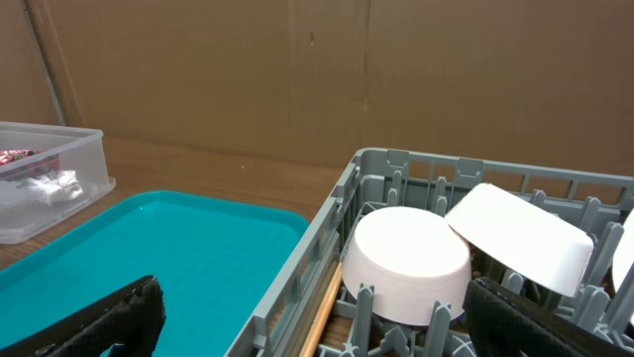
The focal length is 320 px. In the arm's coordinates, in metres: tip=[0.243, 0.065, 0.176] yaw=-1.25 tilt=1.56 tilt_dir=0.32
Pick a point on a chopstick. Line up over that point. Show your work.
Chopstick: pixel (322, 309)
Where the gripper would land: below the image
Offset right in the image ≈ 0.008 m
Offset up in the image ≈ 0.136 m
Image right, in the arm's axes = (cos(yaw), sin(yaw)) = (cos(-1.25), sin(-1.25)) = (0.315, -0.949)
Image up, in the arm's axes = (-sin(yaw), cos(yaw)) = (0.949, 0.315)
Move = offset right * image right + offset up * image up = 0.008 * (0.315, -0.949) + 0.136 * (0.949, 0.315) = (0.132, 0.035) m
Goal = tip + move = (0.243, 0.065) + (0.132, 0.035) = (0.375, 0.100) m
Length of the move = sqrt(0.132^2 + 0.035^2) = 0.137 m
Lined up before the move (within 0.02 m)? 0.137 >= 0.02, so no
